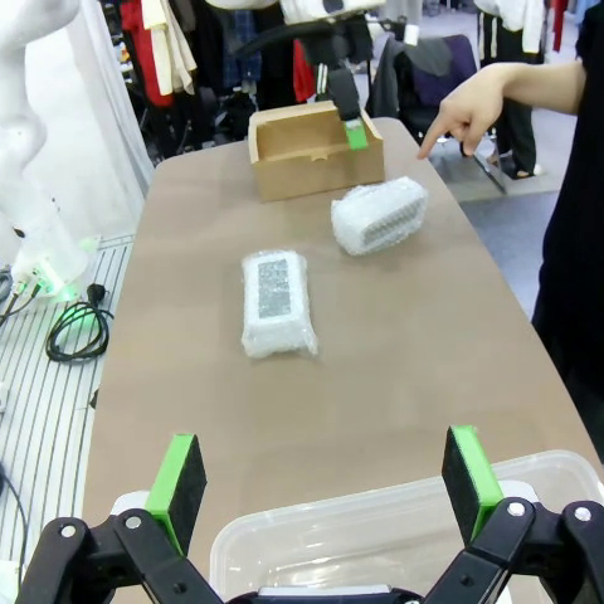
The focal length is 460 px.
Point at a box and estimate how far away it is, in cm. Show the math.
Location: (308, 162)
Edges: (250, 158), (380, 137)
Apparent span = sqrt((380 - 250)^2 + (158 - 137)^2) = 132 px
True span ≈ 23.8 cm
Depth = focal length * true span / apparent span = 460 * 23.8 / 132 = 82.9 cm
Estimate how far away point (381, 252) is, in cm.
70.5
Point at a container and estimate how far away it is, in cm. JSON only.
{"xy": [393, 535], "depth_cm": 39.3}
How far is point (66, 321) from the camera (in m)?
0.866
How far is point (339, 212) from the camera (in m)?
0.660
